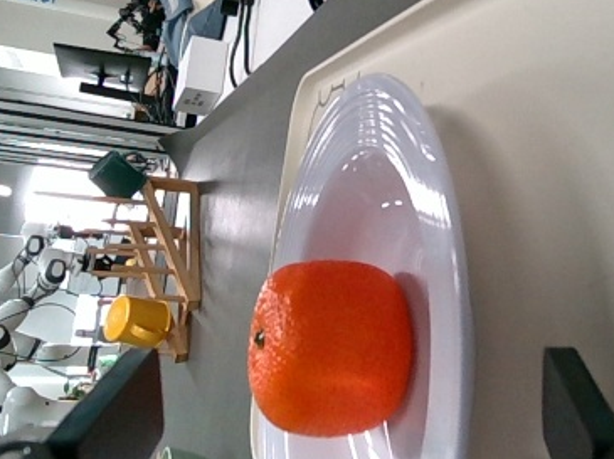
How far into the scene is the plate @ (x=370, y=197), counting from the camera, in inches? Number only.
11.6
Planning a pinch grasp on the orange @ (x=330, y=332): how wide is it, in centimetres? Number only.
6.4
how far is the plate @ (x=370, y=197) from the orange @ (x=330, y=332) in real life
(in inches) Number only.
2.8
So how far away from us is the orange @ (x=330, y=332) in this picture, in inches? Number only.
9.5
